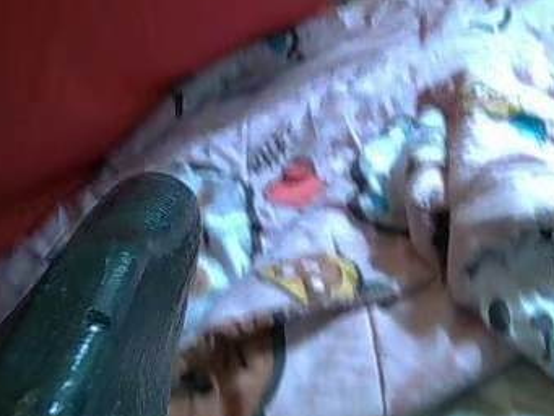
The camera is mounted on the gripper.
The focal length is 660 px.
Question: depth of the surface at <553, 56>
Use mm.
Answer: 767 mm

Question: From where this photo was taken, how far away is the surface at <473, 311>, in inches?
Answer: 17.9 in

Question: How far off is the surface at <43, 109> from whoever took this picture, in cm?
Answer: 47.6 cm

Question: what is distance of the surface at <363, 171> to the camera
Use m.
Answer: 0.580 m

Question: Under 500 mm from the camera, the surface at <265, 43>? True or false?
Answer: False

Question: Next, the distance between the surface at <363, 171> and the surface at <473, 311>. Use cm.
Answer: 17.5 cm

